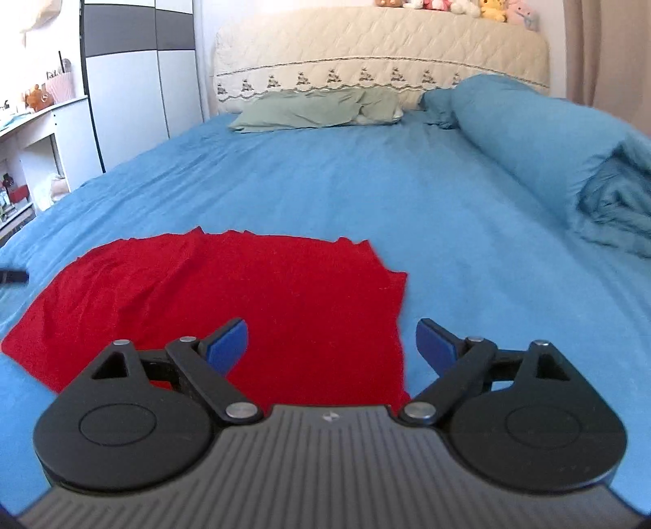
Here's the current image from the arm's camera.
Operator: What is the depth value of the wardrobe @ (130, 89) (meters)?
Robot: about 1.001 m
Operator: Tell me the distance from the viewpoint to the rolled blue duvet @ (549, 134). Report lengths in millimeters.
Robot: about 371 mm
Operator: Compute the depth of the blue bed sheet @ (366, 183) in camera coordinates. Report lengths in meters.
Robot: about 0.515 m
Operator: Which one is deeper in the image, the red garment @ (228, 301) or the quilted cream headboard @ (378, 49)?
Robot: the quilted cream headboard
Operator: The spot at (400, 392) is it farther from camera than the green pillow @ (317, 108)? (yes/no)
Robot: no
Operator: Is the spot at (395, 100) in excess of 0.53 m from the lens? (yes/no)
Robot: yes
